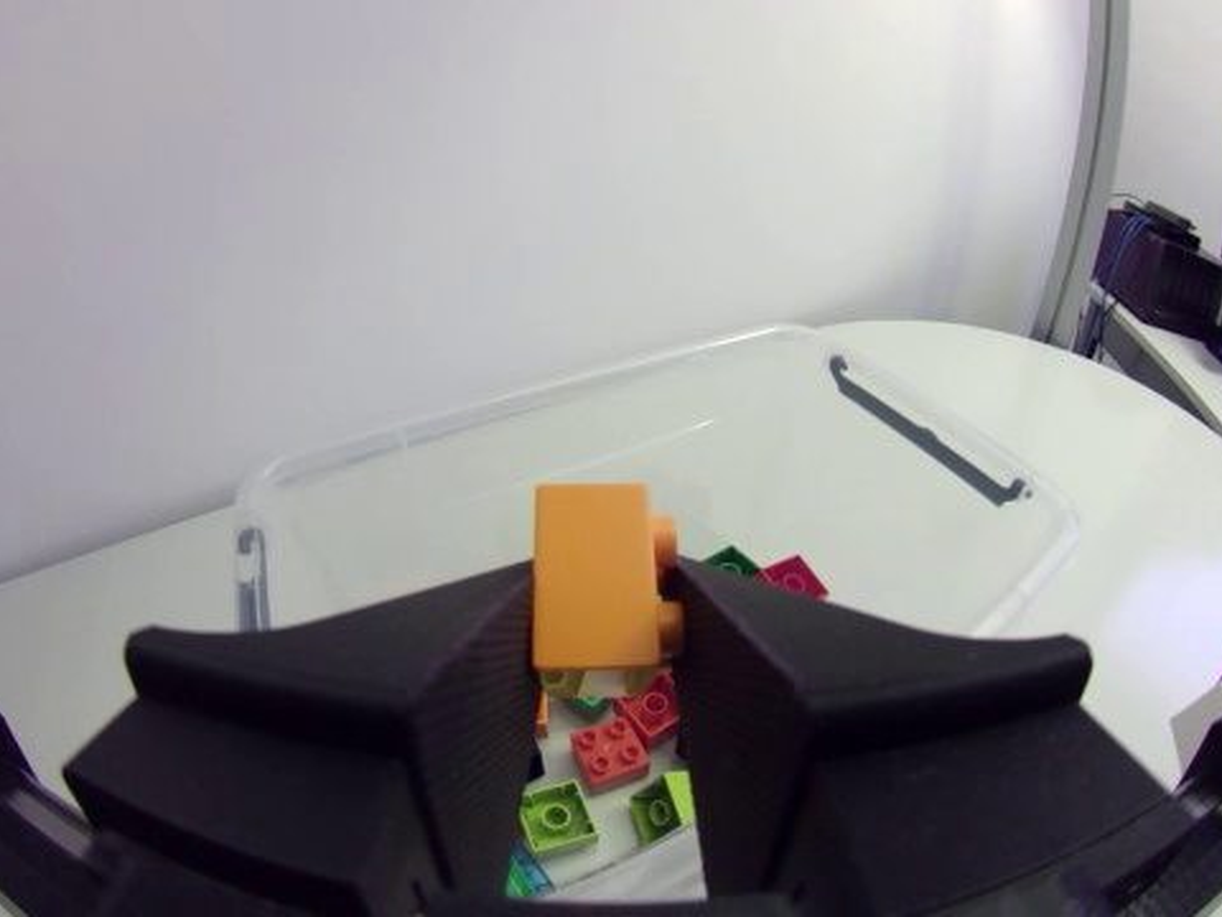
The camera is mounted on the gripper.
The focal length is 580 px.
Query: How wide do my fingers need to spread to hold the orange brick? A rough figure will do. Tell me briefly.
Result: Approximately 0.02 m.
Query: So which is further, the container or the orange brick? Answer in a sentence.
Result: The container, it's more distant.
